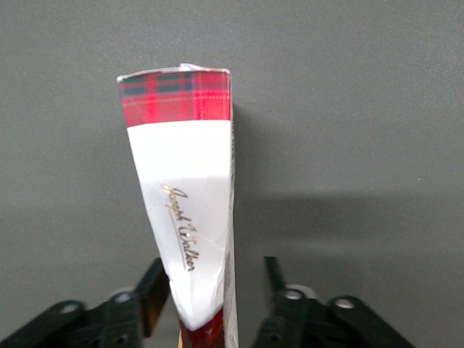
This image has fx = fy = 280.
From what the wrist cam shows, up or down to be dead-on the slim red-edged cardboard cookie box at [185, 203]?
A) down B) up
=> B)
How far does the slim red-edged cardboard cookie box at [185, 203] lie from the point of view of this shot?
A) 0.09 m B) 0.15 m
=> A)
